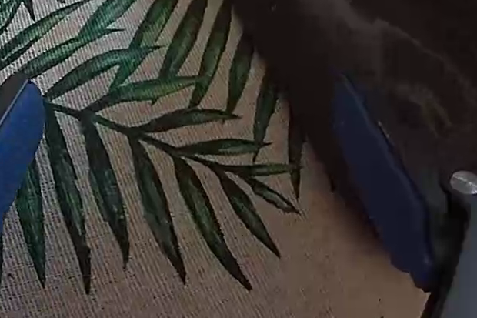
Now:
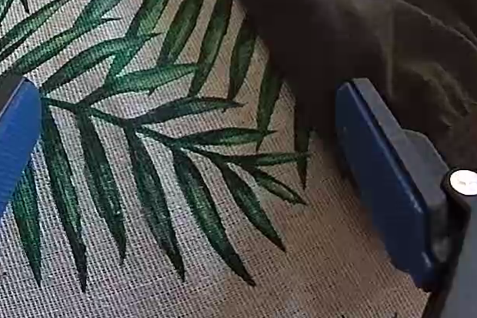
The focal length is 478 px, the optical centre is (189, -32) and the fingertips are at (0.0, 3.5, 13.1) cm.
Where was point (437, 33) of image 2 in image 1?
[423, 58]
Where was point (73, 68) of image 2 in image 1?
[78, 75]
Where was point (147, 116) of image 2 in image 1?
[150, 125]
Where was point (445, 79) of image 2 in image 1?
[430, 102]
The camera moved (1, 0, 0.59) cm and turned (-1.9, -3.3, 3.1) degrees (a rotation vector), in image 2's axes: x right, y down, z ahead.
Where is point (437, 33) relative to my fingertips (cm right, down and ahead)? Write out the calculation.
Match in image 1: (423, 58)
Lens distortion: noticeable, but triangulation still works here
Corrected for the turn = (423, 58) rotated by (1.9, 3.3, -3.1) degrees = (461, 30)
Shift in x = 461 − 437 = 24 px
Pixels from centre = 461 − 189 = 272 px
Depth = (focal length × move right − pixels from centre × move ahead) ÷ shift = (478 × 1 − 272 × 0.59) ÷ 24 = (478 − 160.48) ÷ 24 = 317.52 ÷ 24 = 13.2 cm
Right of the camera ≈ 7.6 cm
Down from the camera ≈ 2.0 cm
From the fingertips = (right, down, depth) − fingertips = (7.6, 2.0, 13.2) − (0.0, 3.5, 13.1) = (7.6, -1.5, 0.1) cm
Between the fingers? no
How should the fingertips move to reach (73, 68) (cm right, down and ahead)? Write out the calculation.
Match in image 1: (78, 75)
Lens distortion: small
Corrected for the turn = (78, 75) rotated by (1.9, 3.3, -3.1) degrees = (113, 62)
Shift in x = 113 − 73 = 40 px
Pixels from centre = 113 − 189 = -76 px
Depth = (focal length × move right − pixels from centre × move ahead) ÷ shift = (478 × 1 − (-76) × 0.59) ÷ 40 = (478 − (-44.84)) ÷ 40 = 522.84 ÷ 40 = 13.1 cm
Right of the camera = (x − centre x) × depth ÷ focal length = (73 − 189) × 13.1 ÷ 478 = -3.2 cm
Down from the camera = (y − centre y) × depth ÷ focal length = (68 − (-32)) × 13.1 ÷ 478 = 2.7 cm
From the fingertips = (right, down, depth) − fingertips = (-3.2, 2.7, 13.1) − (0.0, 3.5, 13.1) = (-3.2, -0.8, 0.0) cm
Between the fingers? maybe
